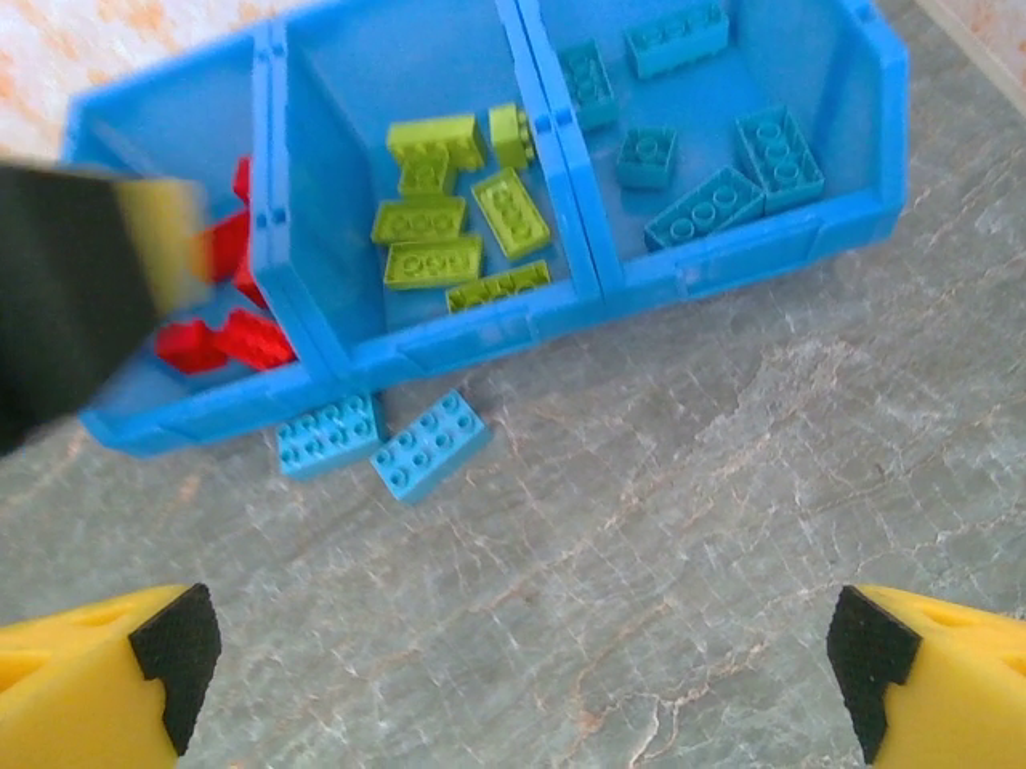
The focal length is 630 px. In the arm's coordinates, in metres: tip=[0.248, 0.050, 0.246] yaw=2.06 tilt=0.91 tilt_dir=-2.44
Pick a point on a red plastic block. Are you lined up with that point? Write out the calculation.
Red plastic block: at (250, 337)
Going straight down, the gripper lands at: (655, 649)
Gap right in the image ≈ -0.243 m
Gap up in the image ≈ 0.191 m
Image right, in the arm's axes = (cos(yaw), sin(yaw)) = (cos(2.06), sin(2.06)) = (-0.470, 0.883)
Image up, in the arm's axes = (-sin(yaw), cos(yaw)) = (-0.883, -0.470)
Move = gap right * image right + gap up * image up = -0.243 * (-0.470, 0.883) + 0.191 * (-0.883, -0.470) = (-0.054, -0.304) m
New position = tip + move = (0.248, 0.050) + (-0.054, -0.304) = (0.194, -0.254) m
Distance to move = sqrt((-0.054)^2 + (-0.304)^2) = 0.309 m
Lined up (within 0.02 m)? 0.309 >= 0.02, so no
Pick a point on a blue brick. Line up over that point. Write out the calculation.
Blue brick: at (451, 433)
Going straight down, the gripper lands at: (655, 649)
Gap right in the image ≈ -0.102 m
Gap up in the image ≈ 0.113 m
Image right, in the arm's axes = (cos(yaw), sin(yaw)) = (cos(2.06), sin(2.06)) = (-0.470, 0.883)
Image up, in the arm's axes = (-sin(yaw), cos(yaw)) = (-0.883, -0.470)
Move = gap right * image right + gap up * image up = -0.102 * (-0.470, 0.883) + 0.113 * (-0.883, -0.470) = (-0.052, -0.143) m
New position = tip + move = (0.248, 0.050) + (-0.052, -0.143) = (0.196, -0.093) m
Distance to move = sqrt((-0.052)^2 + (-0.143)^2) = 0.152 m
Lined up already (within 0.02 m)? 0.152 >= 0.02, so no
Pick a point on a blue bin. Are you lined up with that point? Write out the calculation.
Blue bin: at (828, 60)
Going straight down, the gripper lands at: (655, 649)
Gap right in the image ≈ 0.119 m
Gap up in the image ≈ 0.272 m
Image right, in the arm's axes = (cos(yaw), sin(yaw)) = (cos(2.06), sin(2.06)) = (-0.470, 0.883)
Image up, in the arm's axes = (-sin(yaw), cos(yaw)) = (-0.883, -0.470)
Move = gap right * image right + gap up * image up = 0.119 * (-0.470, 0.883) + 0.272 * (-0.883, -0.470) = (-0.296, -0.023) m
New position = tip + move = (0.248, 0.050) + (-0.296, -0.023) = (-0.048, 0.027) m
Distance to move = sqrt((-0.296)^2 + (-0.023)^2) = 0.297 m
Lined up (within 0.02 m)? 0.297 >= 0.02, so no
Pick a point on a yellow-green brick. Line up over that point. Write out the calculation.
Yellow-green brick: at (518, 225)
Going straight down, the gripper lands at: (655, 649)
Gap right in the image ≈ -0.063 m
Gap up in the image ≈ 0.253 m
Image right, in the arm's axes = (cos(yaw), sin(yaw)) = (cos(2.06), sin(2.06)) = (-0.470, 0.883)
Image up, in the arm's axes = (-sin(yaw), cos(yaw)) = (-0.883, -0.470)
Move = gap right * image right + gap up * image up = -0.063 * (-0.470, 0.883) + 0.253 * (-0.883, -0.470) = (-0.194, -0.175) m
New position = tip + move = (0.248, 0.050) + (-0.194, -0.175) = (0.054, -0.125) m
Distance to move = sqrt((-0.194)^2 + (-0.175)^2) = 0.261 m
Lined up already (within 0.02 m)? 0.261 >= 0.02, so no
